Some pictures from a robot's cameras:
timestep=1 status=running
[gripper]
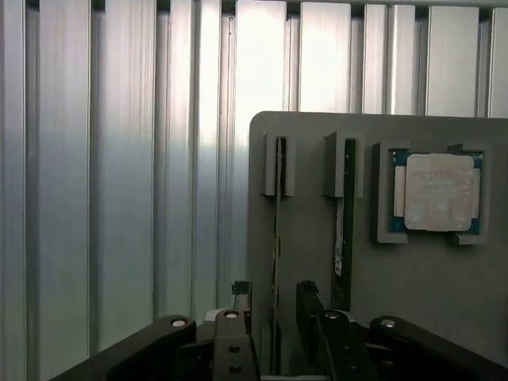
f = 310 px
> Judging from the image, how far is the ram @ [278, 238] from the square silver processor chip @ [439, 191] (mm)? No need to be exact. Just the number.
94
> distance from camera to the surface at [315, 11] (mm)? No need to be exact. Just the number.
192
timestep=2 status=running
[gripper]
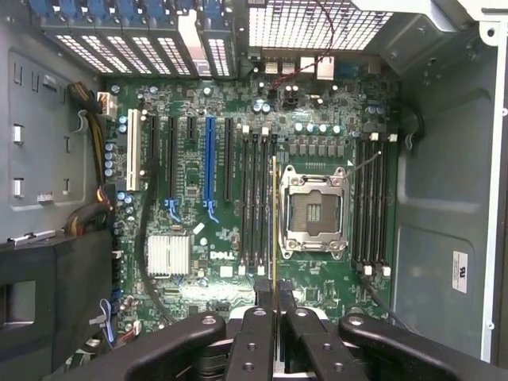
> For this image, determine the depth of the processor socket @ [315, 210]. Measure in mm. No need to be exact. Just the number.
344
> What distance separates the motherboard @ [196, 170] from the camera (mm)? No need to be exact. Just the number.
344
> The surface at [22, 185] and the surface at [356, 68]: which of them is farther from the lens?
surface at [356, 68]
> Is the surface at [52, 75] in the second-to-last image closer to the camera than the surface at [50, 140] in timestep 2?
yes
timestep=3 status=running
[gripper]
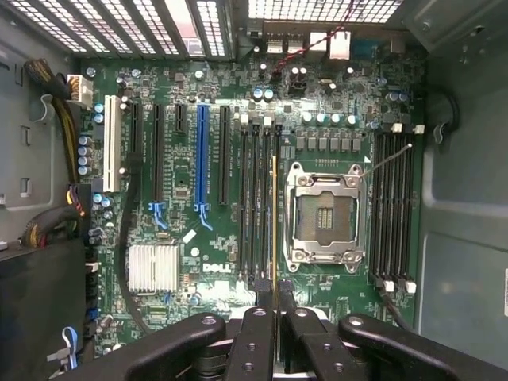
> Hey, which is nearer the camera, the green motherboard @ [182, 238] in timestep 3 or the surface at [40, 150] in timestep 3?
surface at [40, 150] in timestep 3
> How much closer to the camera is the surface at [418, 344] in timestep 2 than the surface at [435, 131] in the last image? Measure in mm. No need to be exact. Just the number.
188
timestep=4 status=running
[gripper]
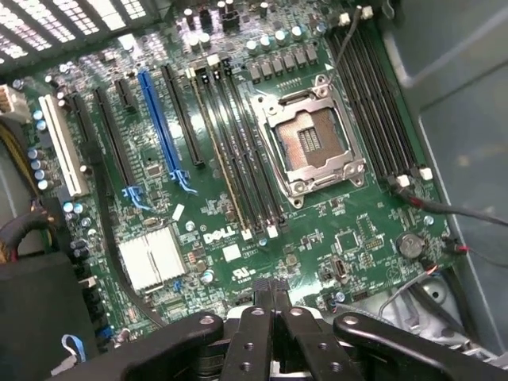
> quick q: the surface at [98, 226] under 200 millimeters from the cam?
no
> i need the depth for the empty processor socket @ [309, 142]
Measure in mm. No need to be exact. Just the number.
268
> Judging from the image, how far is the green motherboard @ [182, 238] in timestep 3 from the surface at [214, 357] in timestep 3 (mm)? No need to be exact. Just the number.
205
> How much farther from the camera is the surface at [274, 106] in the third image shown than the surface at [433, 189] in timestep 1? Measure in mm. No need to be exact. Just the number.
118
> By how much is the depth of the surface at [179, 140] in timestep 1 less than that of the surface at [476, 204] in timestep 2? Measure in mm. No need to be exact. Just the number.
34
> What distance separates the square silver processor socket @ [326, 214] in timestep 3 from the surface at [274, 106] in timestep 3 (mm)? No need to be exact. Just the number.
112
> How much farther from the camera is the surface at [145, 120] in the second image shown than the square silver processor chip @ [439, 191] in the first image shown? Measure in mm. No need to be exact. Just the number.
160
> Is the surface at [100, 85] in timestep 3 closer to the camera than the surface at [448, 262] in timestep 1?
no
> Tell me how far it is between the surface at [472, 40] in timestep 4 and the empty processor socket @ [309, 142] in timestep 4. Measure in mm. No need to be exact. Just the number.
127
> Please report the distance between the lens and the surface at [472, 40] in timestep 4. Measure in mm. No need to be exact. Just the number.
191
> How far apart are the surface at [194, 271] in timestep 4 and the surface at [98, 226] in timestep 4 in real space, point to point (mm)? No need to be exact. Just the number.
91
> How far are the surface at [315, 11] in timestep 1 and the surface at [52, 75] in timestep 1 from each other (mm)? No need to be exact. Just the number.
167
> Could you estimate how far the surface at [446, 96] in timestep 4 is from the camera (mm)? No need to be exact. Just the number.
227
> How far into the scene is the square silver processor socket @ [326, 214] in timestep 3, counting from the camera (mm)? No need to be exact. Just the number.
292
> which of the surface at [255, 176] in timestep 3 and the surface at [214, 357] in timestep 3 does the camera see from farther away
surface at [255, 176] in timestep 3
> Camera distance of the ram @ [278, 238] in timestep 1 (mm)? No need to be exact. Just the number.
179
